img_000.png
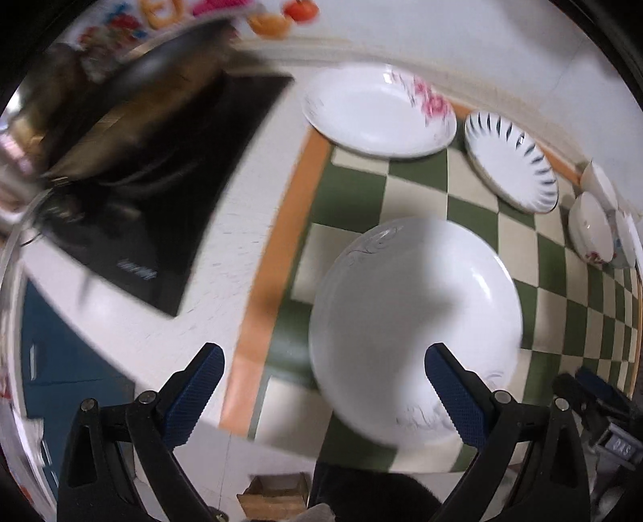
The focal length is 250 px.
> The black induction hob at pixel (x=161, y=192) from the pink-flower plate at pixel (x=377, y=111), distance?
Roughly 29.6 cm.
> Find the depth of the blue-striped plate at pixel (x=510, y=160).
Roughly 25.4 cm.
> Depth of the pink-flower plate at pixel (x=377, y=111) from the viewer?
Roughly 27.0 cm.
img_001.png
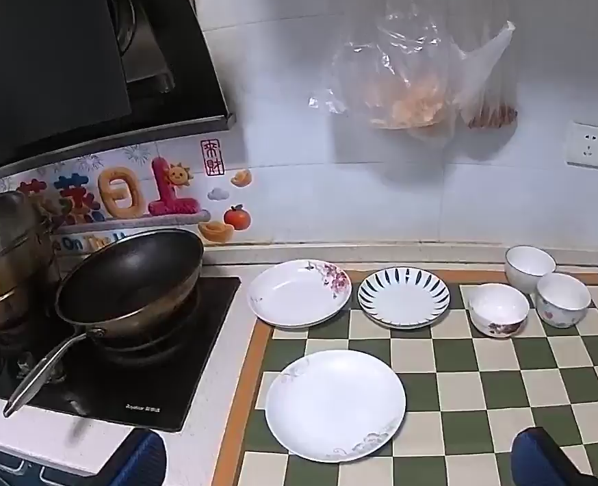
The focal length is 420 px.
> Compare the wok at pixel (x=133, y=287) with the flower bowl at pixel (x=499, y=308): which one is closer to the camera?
The flower bowl.
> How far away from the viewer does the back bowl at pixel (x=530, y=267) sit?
Roughly 77.0 cm.
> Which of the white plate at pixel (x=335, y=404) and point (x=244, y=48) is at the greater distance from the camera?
Point (x=244, y=48).
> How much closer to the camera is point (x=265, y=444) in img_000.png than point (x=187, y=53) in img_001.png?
43.6 cm.
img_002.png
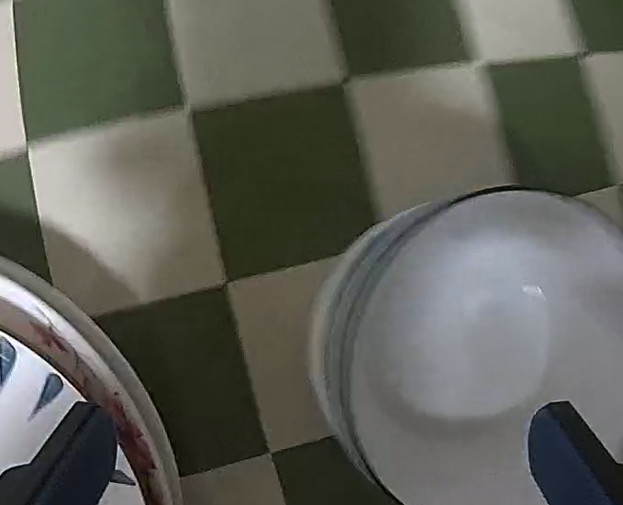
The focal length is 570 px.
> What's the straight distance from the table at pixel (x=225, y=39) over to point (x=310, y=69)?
Roughly 4.2 cm.
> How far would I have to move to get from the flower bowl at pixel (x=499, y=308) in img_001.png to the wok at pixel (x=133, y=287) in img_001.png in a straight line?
Roughly 72.7 cm.
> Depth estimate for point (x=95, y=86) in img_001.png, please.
Roughly 56.9 cm.
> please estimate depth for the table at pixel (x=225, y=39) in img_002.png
Roughly 24.7 cm.
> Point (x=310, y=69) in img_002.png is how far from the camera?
Roughly 25.5 cm.
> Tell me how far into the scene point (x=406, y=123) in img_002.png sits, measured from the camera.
Roughly 26.3 cm.
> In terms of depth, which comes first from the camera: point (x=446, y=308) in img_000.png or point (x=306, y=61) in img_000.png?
Point (x=446, y=308) in img_000.png.
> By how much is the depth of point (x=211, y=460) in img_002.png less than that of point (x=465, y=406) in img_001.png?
33.3 cm.
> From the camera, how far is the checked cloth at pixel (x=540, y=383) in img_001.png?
Roughly 58.0 cm.
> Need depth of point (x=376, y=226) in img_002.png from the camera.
Roughly 25.7 cm.
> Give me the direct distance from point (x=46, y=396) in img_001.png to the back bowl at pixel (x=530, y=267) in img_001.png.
Roughly 101.5 cm.
